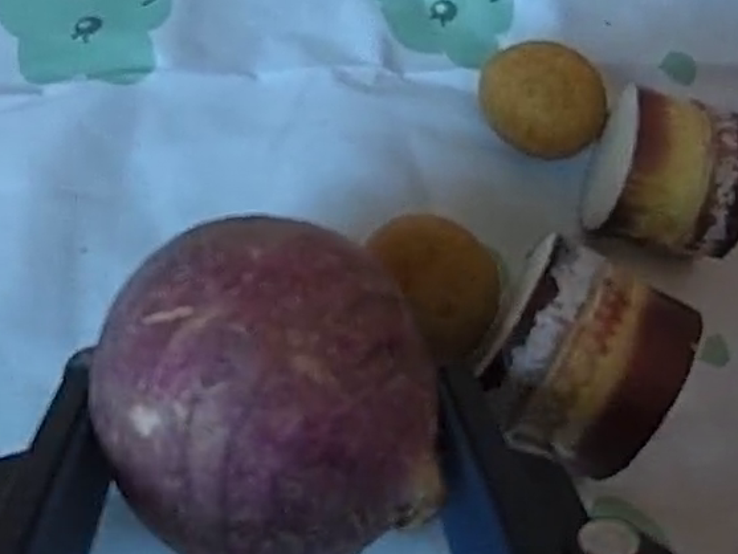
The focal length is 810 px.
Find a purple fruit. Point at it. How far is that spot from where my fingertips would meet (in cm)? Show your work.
Where the fingertips would meet: at (265, 395), depth ≈ 13.1 cm
Purple fruit: at (264, 379), depth ≈ 8.7 cm
Ahead = object depth - fingertip depth = 8.7 - 13.1 = -4.4 cm
Right of the fingertips ≈ 0.0 cm
Down from the fingertips ≈ -1.3 cm
Straight-line distance = √(ahead² + right² + down²) = √((-4.4)² + 0.0² + (-1.3)²) = 4.6 cm
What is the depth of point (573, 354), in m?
0.113
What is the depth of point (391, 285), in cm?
10.2
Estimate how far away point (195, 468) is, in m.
0.087
